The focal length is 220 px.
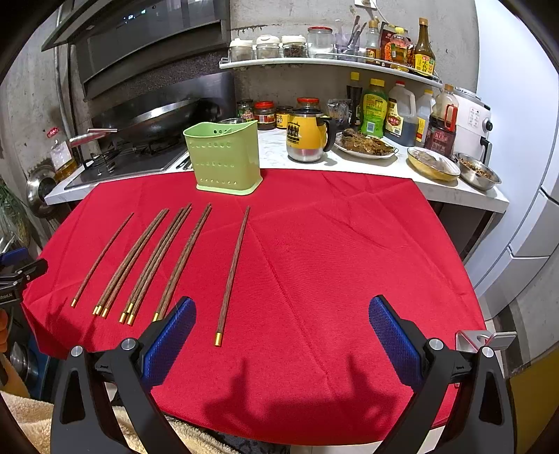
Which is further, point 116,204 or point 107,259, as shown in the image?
point 116,204

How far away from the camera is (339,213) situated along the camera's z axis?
37.0 cm

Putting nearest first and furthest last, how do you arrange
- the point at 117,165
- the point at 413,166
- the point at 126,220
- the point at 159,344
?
the point at 159,344
the point at 126,220
the point at 413,166
the point at 117,165

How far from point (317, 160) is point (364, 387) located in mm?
509

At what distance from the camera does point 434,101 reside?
535 mm

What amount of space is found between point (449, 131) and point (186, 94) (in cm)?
104.9

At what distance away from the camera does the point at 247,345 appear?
0.213 metres

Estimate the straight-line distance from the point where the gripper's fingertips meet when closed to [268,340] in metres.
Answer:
0.117

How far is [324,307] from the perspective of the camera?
0.802 feet

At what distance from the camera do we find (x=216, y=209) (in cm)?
38.9

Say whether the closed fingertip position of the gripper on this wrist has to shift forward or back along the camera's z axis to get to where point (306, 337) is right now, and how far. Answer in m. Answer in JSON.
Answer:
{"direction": "forward", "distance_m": 0.089}

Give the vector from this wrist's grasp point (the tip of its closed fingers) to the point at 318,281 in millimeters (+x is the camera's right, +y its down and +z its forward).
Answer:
(46, 19, 143)

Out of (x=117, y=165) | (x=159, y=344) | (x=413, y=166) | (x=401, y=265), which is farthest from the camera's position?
(x=117, y=165)

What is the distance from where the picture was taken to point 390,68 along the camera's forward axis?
484 millimetres

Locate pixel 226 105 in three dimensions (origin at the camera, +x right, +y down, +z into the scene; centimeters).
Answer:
(-23.2, -55.8, 76.0)

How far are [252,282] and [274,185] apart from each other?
23.8 centimetres

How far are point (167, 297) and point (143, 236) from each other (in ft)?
0.514

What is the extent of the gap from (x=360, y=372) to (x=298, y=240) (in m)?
0.205

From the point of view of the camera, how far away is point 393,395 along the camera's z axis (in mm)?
157

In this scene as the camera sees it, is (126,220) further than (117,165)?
No

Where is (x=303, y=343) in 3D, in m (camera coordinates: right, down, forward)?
(0.024, 0.114, 0.214)

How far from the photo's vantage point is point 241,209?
0.387 m

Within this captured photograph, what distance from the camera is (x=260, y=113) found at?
0.724 metres

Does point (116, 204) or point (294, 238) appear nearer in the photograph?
point (294, 238)

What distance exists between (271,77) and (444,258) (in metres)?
0.832

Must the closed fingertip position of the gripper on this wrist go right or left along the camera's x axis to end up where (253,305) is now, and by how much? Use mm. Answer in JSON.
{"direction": "left", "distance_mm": 35}

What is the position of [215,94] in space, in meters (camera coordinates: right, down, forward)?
(-0.278, -0.604, 0.725)
